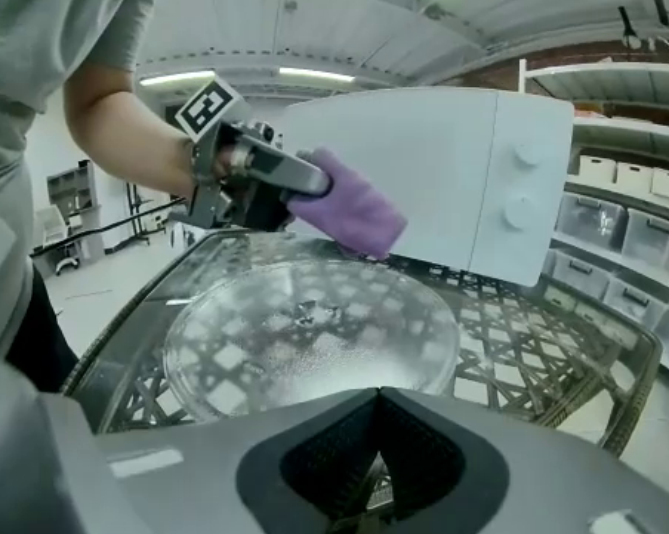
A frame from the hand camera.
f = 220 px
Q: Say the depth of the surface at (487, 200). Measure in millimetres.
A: about 231 mm
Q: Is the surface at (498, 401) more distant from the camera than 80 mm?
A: yep
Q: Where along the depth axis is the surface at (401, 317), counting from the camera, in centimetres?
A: about 21.8 cm
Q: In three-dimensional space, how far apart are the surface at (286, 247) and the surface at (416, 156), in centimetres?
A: about 27.6 cm
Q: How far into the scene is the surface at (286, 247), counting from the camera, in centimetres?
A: about 42.6 cm
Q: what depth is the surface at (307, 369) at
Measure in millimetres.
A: about 167 mm
